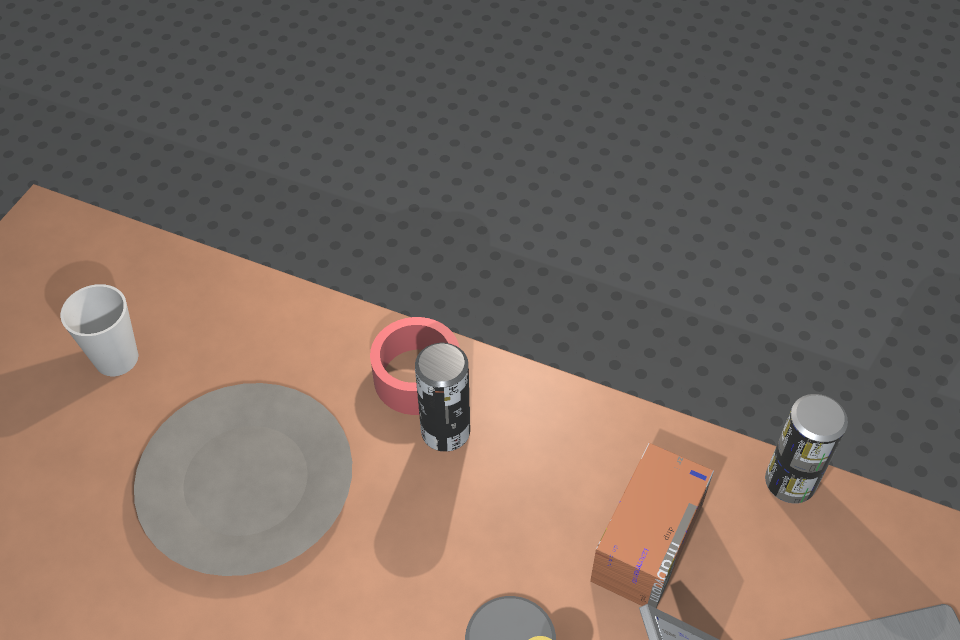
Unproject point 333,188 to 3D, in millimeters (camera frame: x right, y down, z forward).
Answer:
(-343, -308, 2648)

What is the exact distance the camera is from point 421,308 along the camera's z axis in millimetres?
2439

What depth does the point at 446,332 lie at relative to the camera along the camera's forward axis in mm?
1237

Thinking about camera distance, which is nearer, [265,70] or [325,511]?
[325,511]

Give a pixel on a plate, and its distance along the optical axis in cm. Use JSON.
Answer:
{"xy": [243, 479], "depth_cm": 118.1}

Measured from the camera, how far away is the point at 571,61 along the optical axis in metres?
2.904

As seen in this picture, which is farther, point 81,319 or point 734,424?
point 734,424

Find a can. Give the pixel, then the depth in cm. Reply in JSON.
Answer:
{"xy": [443, 396], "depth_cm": 111.1}

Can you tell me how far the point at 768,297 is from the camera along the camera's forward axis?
245.0 cm

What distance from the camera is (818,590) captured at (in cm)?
110.9

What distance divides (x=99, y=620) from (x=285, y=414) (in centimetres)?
27.7

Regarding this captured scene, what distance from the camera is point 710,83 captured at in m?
2.852

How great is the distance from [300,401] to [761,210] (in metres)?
1.646

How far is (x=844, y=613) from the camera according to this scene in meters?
1.095

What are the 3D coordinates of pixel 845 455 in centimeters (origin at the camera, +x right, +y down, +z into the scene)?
(71.8, 26.6, 221.9)

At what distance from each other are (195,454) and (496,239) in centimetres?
143.2

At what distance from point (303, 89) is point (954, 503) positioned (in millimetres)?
1780

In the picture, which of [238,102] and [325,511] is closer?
[325,511]

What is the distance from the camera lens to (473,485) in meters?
1.180
